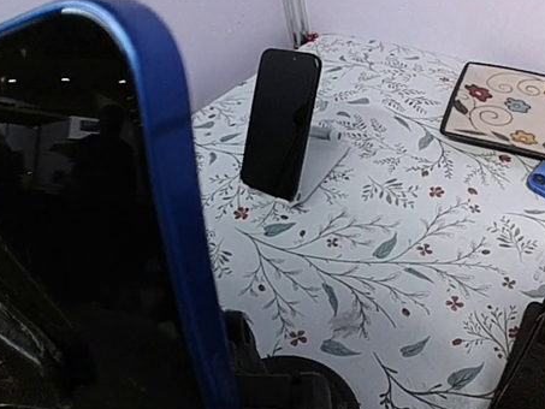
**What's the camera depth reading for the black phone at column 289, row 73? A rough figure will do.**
0.38 m.

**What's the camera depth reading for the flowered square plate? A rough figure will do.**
0.48 m.

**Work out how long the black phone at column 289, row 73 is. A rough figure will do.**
0.15 m.

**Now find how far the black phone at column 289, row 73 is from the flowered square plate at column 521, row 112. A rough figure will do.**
0.32 m.

